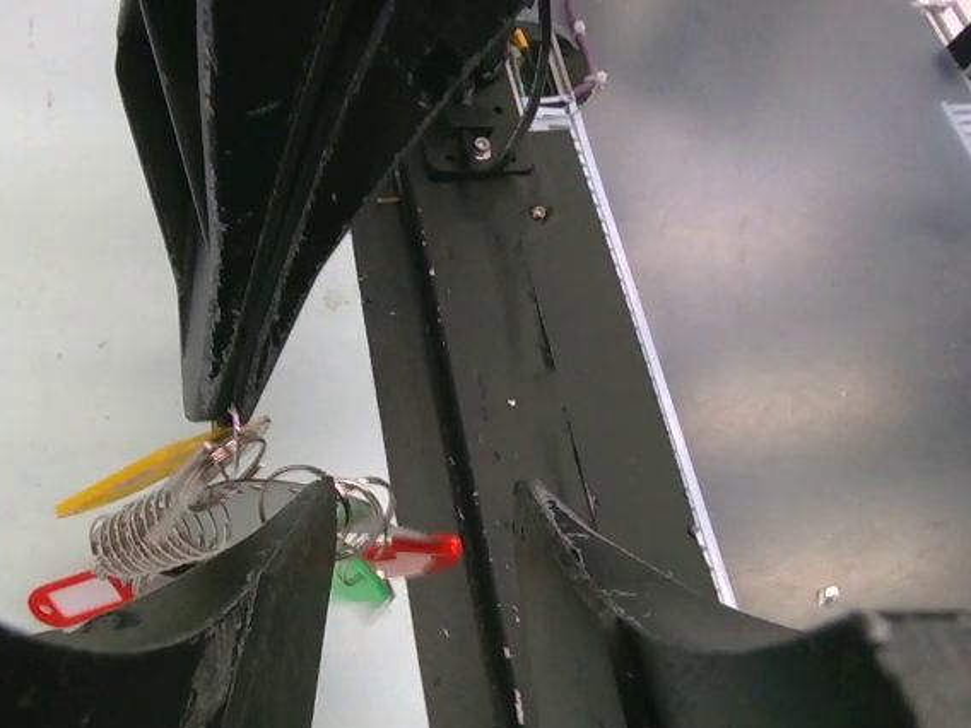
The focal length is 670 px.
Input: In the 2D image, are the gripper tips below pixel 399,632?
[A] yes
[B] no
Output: B
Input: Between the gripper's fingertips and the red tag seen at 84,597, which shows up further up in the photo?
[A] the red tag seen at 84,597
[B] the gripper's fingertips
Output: B
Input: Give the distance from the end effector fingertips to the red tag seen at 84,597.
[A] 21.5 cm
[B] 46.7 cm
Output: A
